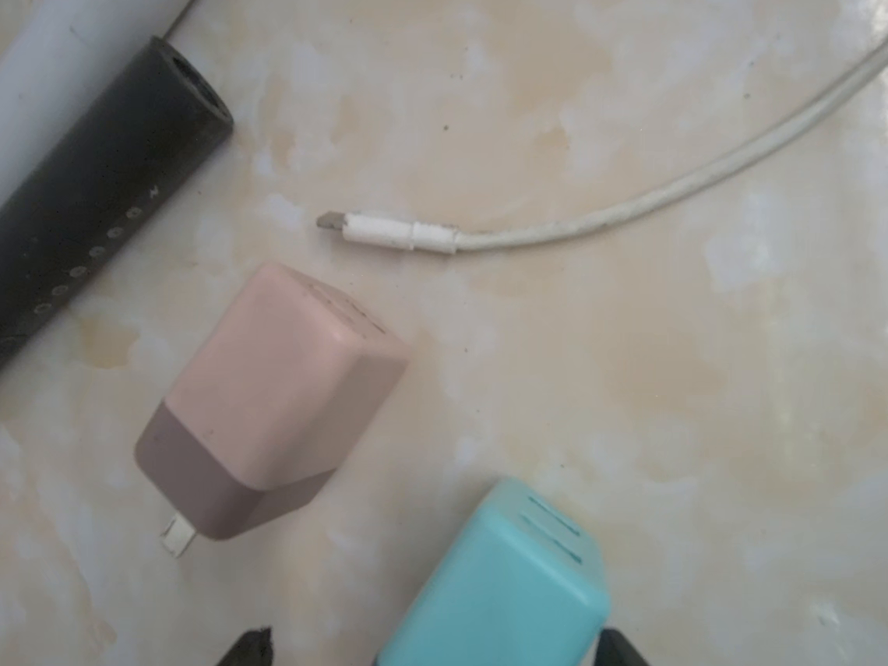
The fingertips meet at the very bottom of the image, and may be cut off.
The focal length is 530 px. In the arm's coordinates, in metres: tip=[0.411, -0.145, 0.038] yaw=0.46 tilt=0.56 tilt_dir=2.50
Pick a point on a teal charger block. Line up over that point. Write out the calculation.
Teal charger block: at (488, 637)
Where the gripper would land: (436, 661)
Offset right in the picture ≈ 0.012 m
Offset up in the picture ≈ 0.012 m
Picture right, in the arm's axes = (cos(yaw), sin(yaw)) = (cos(0.46), sin(0.46)) = (0.896, 0.444)
Picture up, in the arm's axes = (-sin(yaw), cos(yaw)) = (-0.444, 0.896)
Move = offset right × picture right + offset up × picture up = 0.012 × (0.896, 0.444) + 0.012 × (-0.444, 0.896) = (0.005, 0.016) m
Goal = tip + move = (0.411, -0.145) + (0.005, 0.016) = (0.416, -0.129) m
Length of the move = √(0.005² + 0.016²) = 0.017 m
Lined up to begin with (within 0.02 m)? 0.017 < 0.02, so yes
